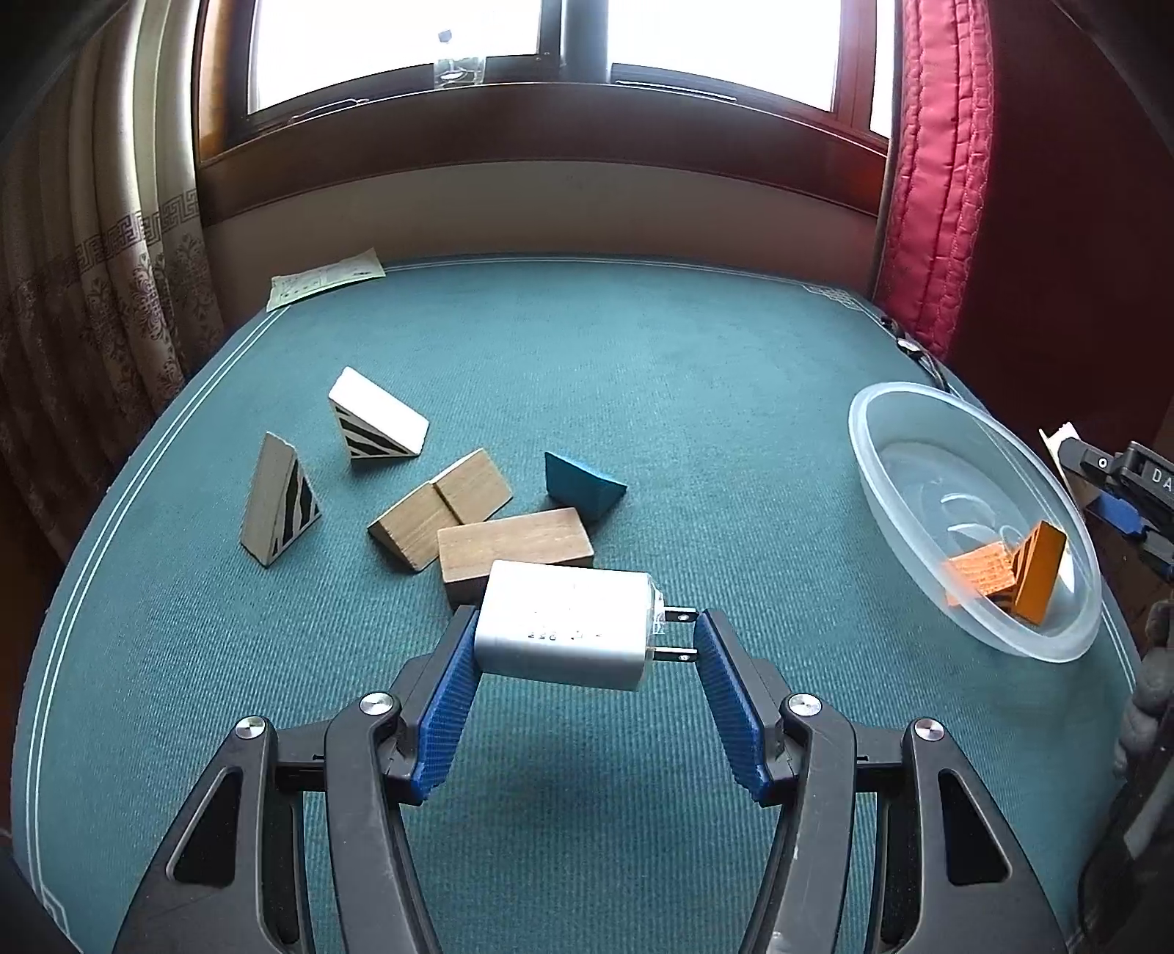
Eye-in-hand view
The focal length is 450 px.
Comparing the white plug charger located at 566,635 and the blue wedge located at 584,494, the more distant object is the blue wedge.
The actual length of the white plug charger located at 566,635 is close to 45 mm.
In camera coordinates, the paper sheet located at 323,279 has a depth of 419 mm.
